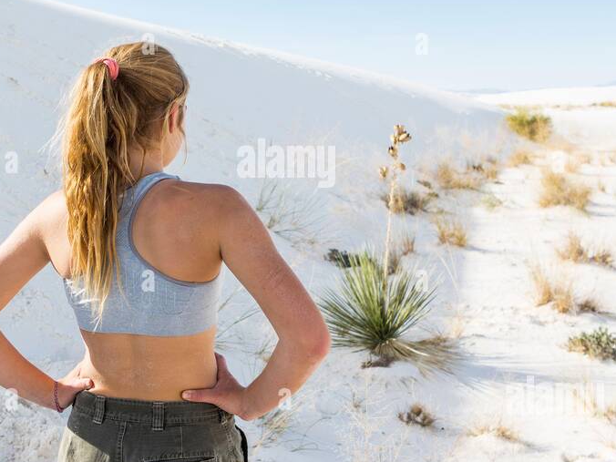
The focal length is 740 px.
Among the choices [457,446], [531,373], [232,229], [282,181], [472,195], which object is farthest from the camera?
[472,195]

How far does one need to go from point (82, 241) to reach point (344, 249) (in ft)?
19.3

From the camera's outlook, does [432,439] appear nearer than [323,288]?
Yes

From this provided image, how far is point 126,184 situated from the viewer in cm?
147

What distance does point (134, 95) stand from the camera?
4.86 ft

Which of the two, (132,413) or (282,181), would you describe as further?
(282,181)

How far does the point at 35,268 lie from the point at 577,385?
12.1ft

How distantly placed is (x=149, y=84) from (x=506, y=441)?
3.18 m

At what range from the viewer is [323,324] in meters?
1.53

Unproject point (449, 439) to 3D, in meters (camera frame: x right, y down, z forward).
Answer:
(0.76, 1.12, 4.05)

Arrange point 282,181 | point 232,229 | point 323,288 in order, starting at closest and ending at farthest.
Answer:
point 232,229 < point 323,288 < point 282,181

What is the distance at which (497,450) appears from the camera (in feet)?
12.8

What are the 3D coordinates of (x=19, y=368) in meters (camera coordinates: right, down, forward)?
(-0.70, 0.33, 1.79)

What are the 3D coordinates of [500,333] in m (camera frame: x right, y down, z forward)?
(1.40, 0.74, 5.43)

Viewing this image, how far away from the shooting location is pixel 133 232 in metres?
1.45

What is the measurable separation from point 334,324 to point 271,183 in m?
3.26

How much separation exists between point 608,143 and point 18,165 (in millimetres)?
12411

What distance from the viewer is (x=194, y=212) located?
1.40 metres

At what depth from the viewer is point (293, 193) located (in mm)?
8091

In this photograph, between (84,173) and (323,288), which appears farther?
(323,288)

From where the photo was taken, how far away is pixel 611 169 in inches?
473

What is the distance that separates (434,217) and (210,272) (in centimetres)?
747

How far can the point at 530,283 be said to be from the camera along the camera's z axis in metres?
6.43
